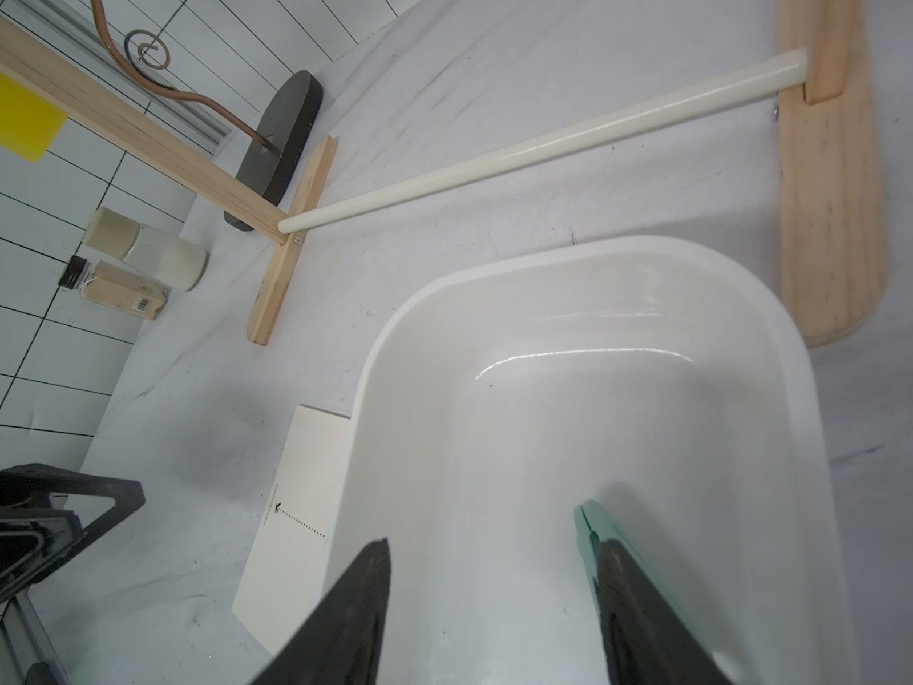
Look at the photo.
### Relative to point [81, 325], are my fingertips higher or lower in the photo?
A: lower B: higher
A

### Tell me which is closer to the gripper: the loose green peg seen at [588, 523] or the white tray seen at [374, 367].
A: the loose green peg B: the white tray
A

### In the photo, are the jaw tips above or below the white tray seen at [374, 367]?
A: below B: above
A

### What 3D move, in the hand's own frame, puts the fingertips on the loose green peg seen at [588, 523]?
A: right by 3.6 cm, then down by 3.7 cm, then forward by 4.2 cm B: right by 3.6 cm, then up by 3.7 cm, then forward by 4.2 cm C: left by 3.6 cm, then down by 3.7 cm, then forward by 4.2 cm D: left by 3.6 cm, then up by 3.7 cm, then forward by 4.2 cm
A

